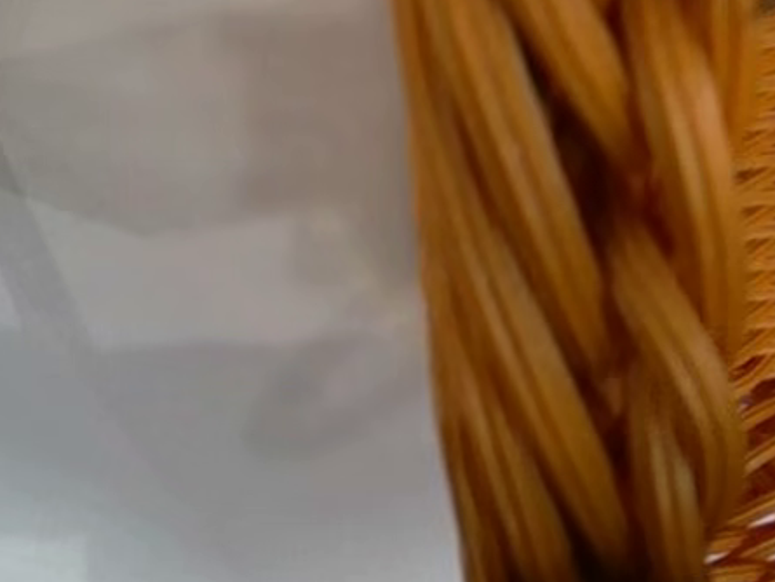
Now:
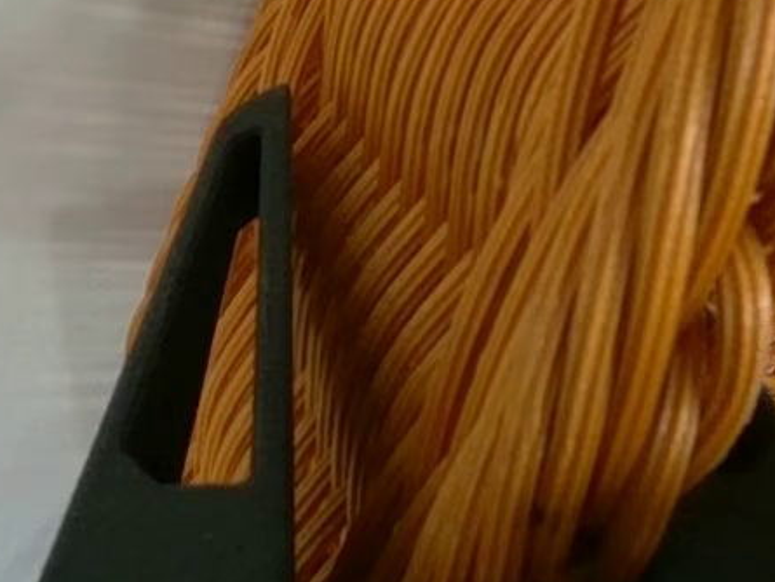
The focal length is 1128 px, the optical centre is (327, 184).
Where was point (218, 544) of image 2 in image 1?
on the gripper
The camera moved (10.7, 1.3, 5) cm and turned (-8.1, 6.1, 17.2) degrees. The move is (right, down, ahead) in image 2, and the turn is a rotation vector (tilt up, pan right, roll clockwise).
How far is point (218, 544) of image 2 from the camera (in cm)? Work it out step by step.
Same point in image 1: it moves with the camera, so can't triangulate
Depth ≈ 7.5 cm
